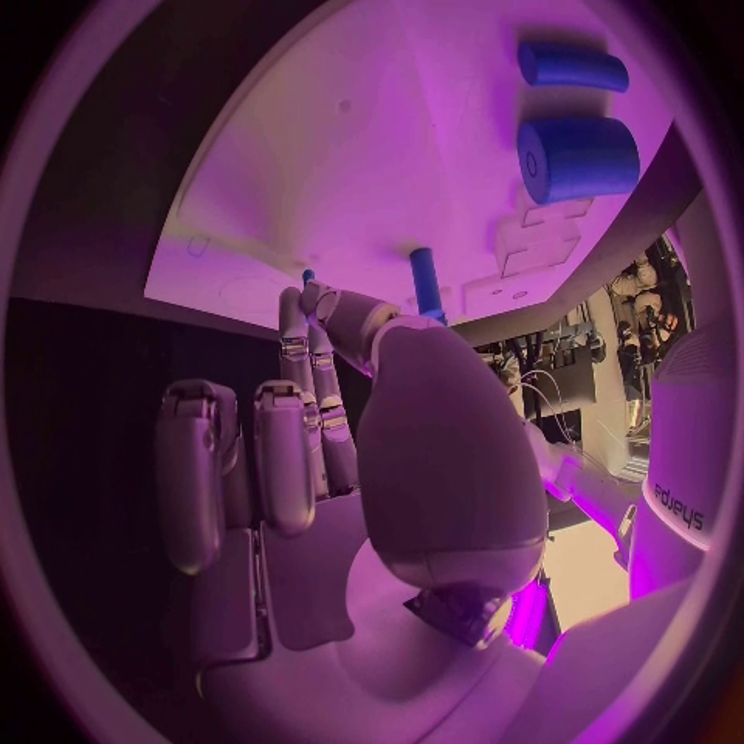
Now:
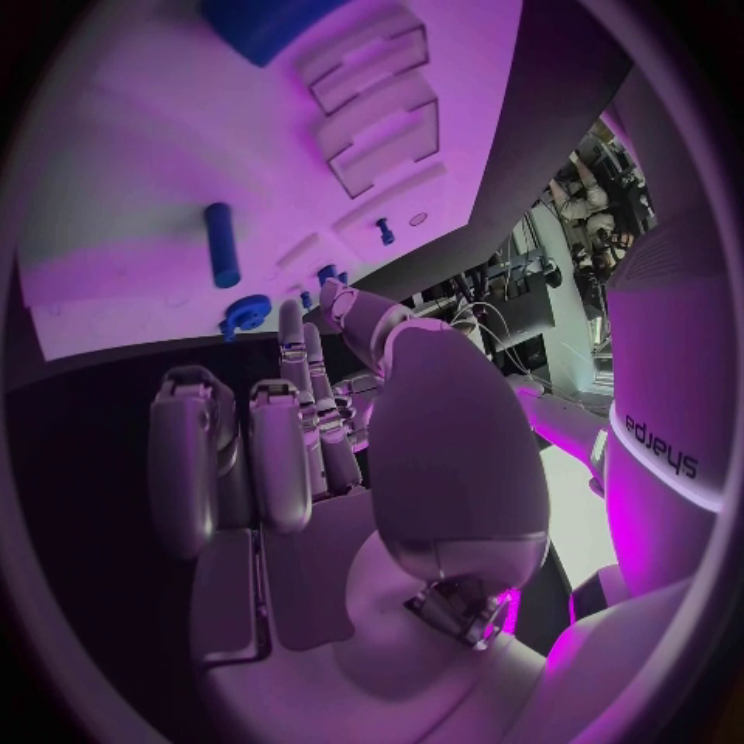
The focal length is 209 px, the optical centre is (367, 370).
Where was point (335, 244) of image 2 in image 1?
[456, 298]
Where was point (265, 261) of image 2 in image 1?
[403, 295]
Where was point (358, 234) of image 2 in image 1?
[477, 296]
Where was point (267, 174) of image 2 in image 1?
[457, 238]
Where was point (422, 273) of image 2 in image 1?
[495, 331]
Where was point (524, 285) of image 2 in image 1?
[571, 357]
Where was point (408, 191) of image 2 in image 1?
[526, 276]
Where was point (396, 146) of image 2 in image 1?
[543, 255]
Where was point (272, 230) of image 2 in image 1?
hidden
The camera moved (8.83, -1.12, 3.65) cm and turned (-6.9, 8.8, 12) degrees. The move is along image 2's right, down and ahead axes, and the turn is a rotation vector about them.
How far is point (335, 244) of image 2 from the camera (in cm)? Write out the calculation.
Match in image 1: (456, 298)
Lens distortion: too large to triangulate
Depth ~ 20.4 cm
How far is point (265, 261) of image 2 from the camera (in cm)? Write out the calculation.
Match in image 1: (403, 295)
Lens distortion: too large to triangulate
Depth ~ 18.0 cm
